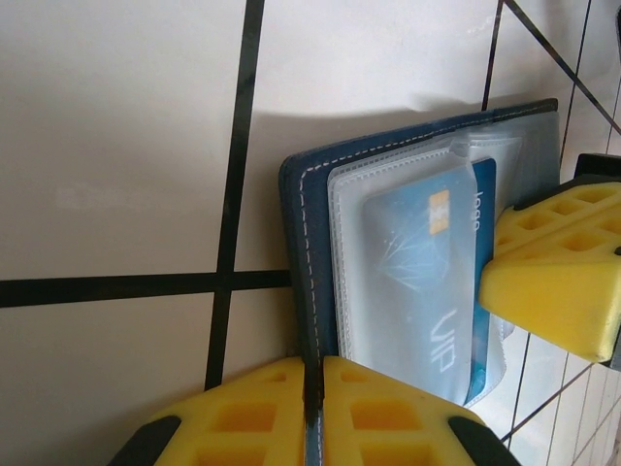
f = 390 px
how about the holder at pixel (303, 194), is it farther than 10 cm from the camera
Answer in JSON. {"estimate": false}
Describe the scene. Yellow gripper fingers grasp the edge of a dark blue card holder with clear sleeves, which contains blue cards, one marked VIP. Another yellow gripper-like piece is at the right. Behind them is a surface of pale tiles with dark grout lines.
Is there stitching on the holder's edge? Yes, a line of light stitching runs along its edge.
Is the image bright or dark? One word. Bright
